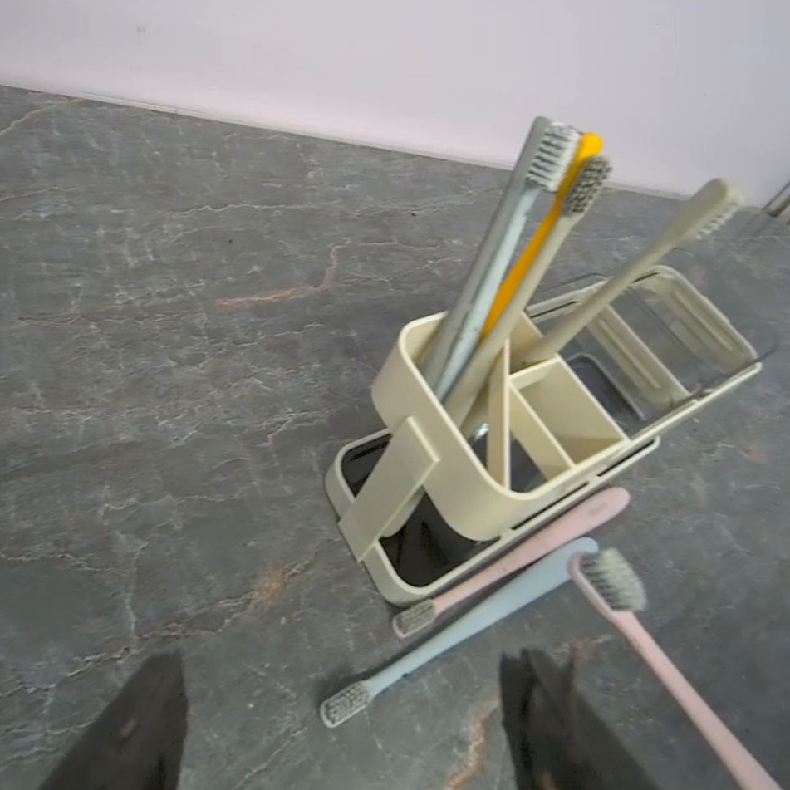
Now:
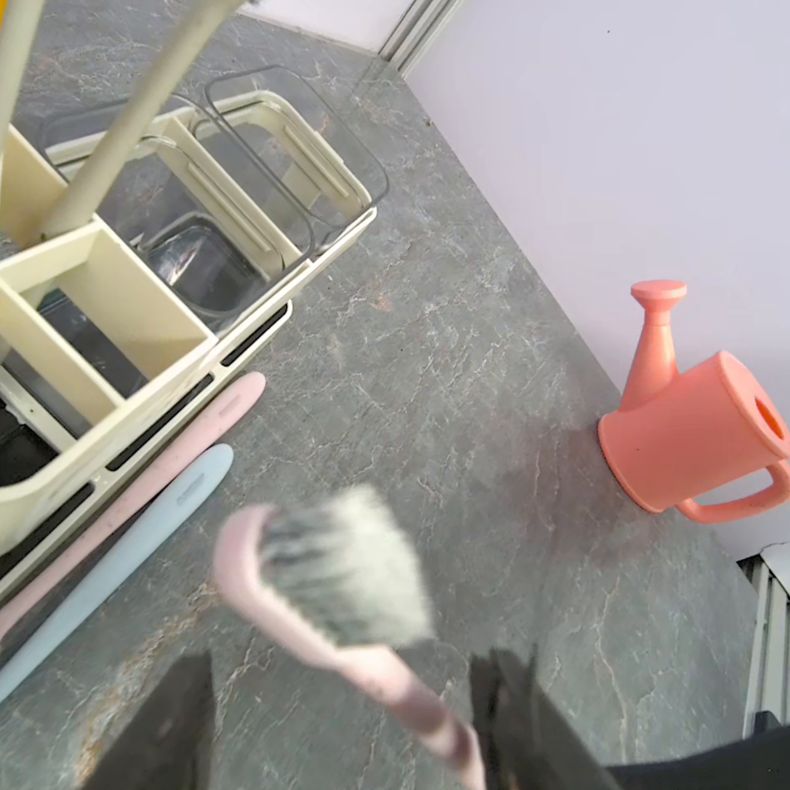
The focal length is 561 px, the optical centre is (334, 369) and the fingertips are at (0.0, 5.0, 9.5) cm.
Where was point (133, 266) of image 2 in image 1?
[576, 386]
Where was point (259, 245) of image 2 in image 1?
[650, 382]
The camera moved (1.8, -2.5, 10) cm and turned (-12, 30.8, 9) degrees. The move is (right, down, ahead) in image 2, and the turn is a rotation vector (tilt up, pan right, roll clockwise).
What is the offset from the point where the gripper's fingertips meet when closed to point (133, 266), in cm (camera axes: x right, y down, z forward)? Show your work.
Same point in image 1: (576, 386)
Lens distortion: small
Without the rotation = (576, 386) rotated by (12, -30.8, -9) degrees = (253, 255)
Disparity in x = 253 - 133 = 120 px
Pixels from centre = 253 - 334 = -81 px
Depth = (focal length · move right - pixels from centre · move ahead) / disparity = (561 · 1.8 - (-81) · 10) / 120 = (1009.8 - (-810)) / 120 = 1819.8 / 120 = 15.2 cm
Right of the camera ≈ -5.5 cm
Down from the camera ≈ -2.6 cm
Offset = (right, down, depth) - fingertips = (-5.5, -2.6, 15.2) - (0.0, 5.0, 9.5) = (-5.5, -7.6, 5.7) cm
Is that point where the fingertips would close? no
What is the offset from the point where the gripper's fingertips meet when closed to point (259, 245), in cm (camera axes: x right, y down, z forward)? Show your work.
Same point in image 1: (650, 382)
Lens distortion: small
Without the rotation = (650, 382) rotated by (12, -30.8, -9) degrees = (313, 245)
Disparity in x = 313 - 259 = 54 px
Pixels from centre = 313 - 334 = -21 px
Depth = (focal length · move right - pixels from centre · move ahead) / disparity = (561 · 1.8 - (-21) · 10) / 54 = (1009.8 - (-210)) / 54 = 1219.8 / 54 = 22.6 cm
Right of the camera ≈ -3.0 cm
Down from the camera ≈ -4.7 cm
Offset = (right, down, depth) - fingertips = (-3.0, -4.7, 22.6) - (0.0, 5.0, 9.5) = (-3.0, -9.7, 13.1) cm
Is that point where the fingertips would close? no
